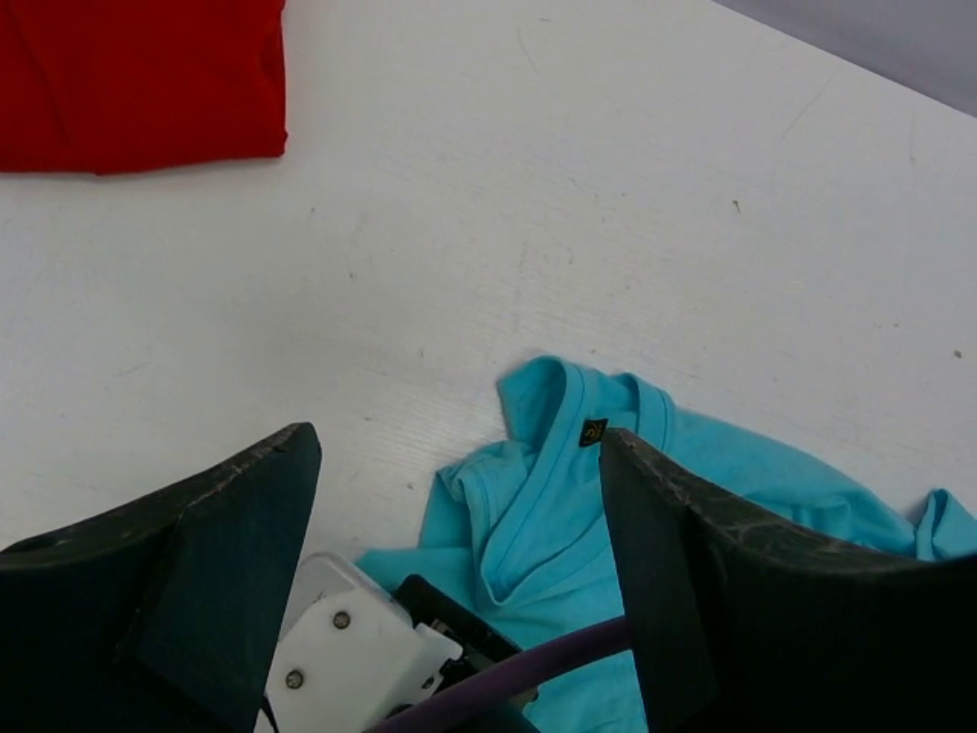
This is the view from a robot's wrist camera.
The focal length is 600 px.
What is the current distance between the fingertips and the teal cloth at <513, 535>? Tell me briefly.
The gap between the jaw tips and the teal cloth at <513, 535> is about 20.1 centimeters.

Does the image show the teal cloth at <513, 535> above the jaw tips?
No.

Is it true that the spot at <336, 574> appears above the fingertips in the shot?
No.

